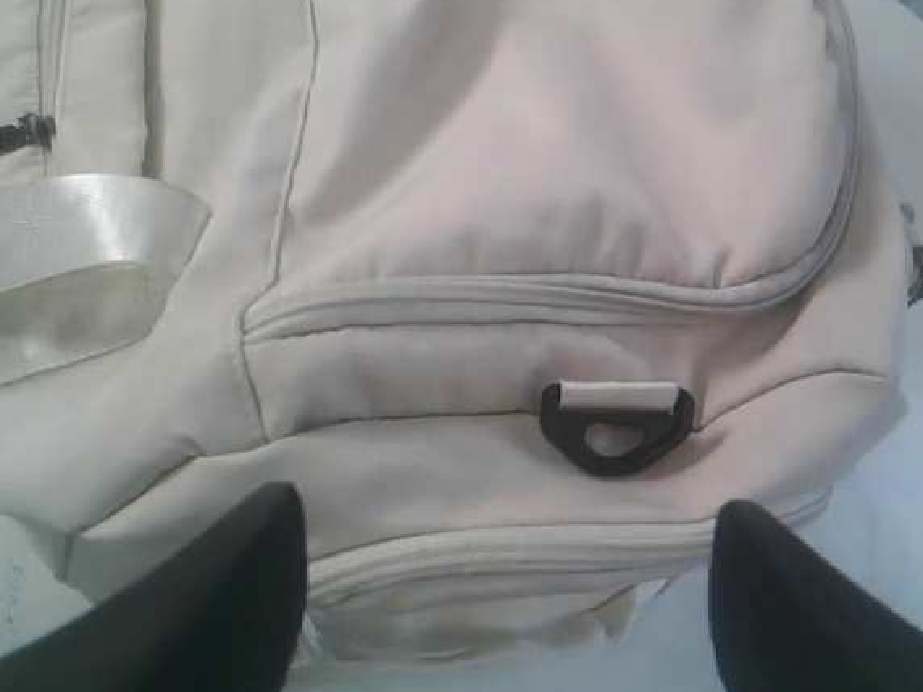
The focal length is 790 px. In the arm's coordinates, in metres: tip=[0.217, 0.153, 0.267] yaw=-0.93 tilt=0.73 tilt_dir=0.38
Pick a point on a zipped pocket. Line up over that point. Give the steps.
Zipped pocket: pixel (549, 555)
Where the gripper would land: (405, 587)
Error right in the picture ≈ 0.042 m
Error up in the picture ≈ 0.010 m
Picture right, in the arm's axes = (cos(yaw), sin(yaw)) = (cos(-0.93), sin(-0.93)) = (0.598, -0.802)
Picture up, in the arm's axes = (-sin(yaw), cos(yaw)) = (0.802, 0.598)
Move = error right × picture right + error up × picture up = 0.042 × (0.598, -0.802) + 0.010 × (0.802, 0.598) = (0.033, -0.028) m
Goal = tip + move = (0.217, 0.153) + (0.033, -0.028) = (0.250, 0.125) m
Distance to move = √(0.033² + (-0.028)²) = 0.043 m
Lined up before moving (within 0.02 m)? 0.043 ≥ 0.02, so no
